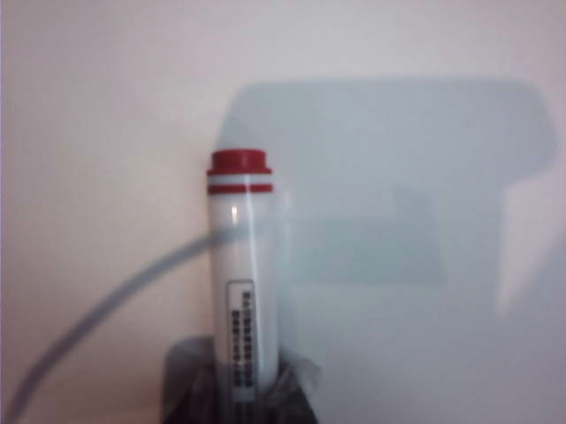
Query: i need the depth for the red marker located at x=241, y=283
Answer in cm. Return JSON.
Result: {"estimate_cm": 8.7}
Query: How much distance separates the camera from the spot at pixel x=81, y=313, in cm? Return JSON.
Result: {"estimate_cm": 10.6}
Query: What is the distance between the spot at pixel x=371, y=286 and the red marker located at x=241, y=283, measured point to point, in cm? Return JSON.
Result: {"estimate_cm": 3.7}
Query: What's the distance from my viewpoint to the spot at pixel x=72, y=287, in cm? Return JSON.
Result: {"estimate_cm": 10.6}
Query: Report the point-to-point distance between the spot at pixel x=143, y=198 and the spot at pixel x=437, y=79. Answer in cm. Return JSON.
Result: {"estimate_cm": 8.0}
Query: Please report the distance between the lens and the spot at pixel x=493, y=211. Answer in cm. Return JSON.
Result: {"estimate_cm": 10.3}
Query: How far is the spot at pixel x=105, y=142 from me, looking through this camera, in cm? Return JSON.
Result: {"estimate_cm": 10.3}
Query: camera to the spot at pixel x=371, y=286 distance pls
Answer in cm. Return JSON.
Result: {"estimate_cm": 10.5}
